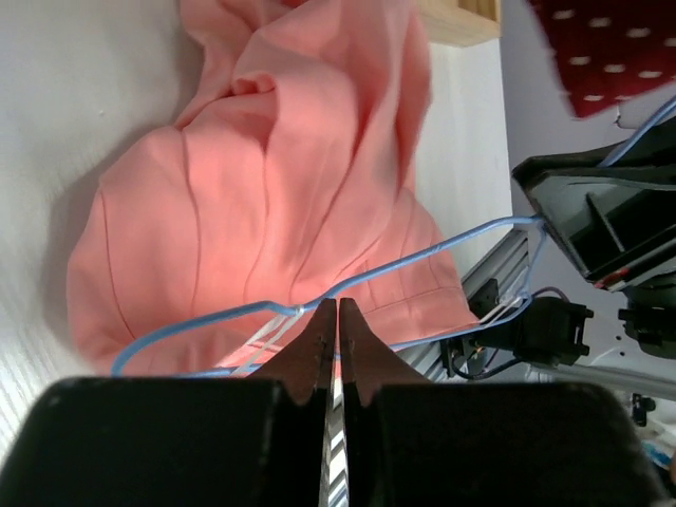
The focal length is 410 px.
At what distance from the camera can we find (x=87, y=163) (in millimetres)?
208

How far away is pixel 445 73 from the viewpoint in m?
0.524

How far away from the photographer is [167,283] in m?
0.223

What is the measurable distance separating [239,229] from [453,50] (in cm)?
44.8

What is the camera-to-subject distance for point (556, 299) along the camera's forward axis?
1.731 feet

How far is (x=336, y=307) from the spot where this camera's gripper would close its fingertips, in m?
0.021

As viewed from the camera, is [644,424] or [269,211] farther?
[644,424]

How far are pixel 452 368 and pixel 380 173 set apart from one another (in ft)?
1.207

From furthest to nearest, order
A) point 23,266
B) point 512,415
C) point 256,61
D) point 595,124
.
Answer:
point 595,124, point 256,61, point 23,266, point 512,415

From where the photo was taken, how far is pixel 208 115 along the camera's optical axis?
233mm

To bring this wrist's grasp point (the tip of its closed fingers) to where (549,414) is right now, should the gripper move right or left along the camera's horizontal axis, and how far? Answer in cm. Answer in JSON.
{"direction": "right", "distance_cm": 1.8}

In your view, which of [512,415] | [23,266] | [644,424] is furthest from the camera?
[644,424]

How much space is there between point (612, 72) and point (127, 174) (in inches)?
8.81

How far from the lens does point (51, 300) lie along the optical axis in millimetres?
199

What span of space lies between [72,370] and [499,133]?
681mm

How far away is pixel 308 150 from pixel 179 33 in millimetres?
105

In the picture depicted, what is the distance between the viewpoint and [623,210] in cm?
22.4

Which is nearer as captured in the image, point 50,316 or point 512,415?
point 512,415

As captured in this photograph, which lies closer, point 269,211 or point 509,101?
point 269,211

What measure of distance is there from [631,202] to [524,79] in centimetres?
60.3

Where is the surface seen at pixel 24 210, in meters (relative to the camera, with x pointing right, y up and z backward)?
(-0.146, 0.018, -0.189)

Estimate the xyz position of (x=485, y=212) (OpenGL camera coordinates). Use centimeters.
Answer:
(23.3, 6.1, -65.2)

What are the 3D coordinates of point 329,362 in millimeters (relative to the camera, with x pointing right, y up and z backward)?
(-2, -24, -87)

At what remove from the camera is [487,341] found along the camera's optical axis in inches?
22.54

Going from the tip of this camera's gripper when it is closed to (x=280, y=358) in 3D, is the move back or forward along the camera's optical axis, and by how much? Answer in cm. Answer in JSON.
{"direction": "back", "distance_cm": 6.0}

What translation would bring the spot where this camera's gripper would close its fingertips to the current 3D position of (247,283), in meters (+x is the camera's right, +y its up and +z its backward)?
(-0.055, -0.002, -0.105)

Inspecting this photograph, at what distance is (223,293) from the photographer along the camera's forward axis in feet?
0.800
